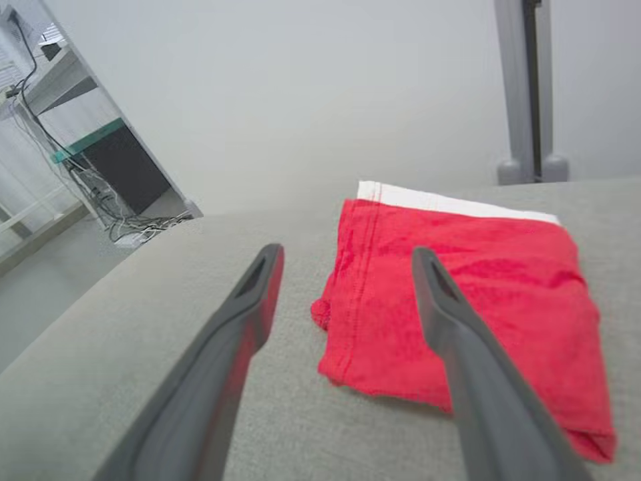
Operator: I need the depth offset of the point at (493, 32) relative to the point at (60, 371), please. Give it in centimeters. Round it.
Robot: 8 centimetres
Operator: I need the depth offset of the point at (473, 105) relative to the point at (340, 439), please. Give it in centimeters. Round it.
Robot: 34 centimetres
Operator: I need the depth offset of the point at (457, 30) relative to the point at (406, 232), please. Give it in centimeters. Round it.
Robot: 24 centimetres
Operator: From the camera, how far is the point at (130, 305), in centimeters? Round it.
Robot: 42 centimetres
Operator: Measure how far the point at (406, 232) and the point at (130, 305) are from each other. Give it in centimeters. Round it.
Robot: 37 centimetres
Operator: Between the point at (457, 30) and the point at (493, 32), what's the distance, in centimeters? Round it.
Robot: 5 centimetres
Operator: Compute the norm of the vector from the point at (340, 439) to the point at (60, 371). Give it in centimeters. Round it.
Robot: 34 centimetres
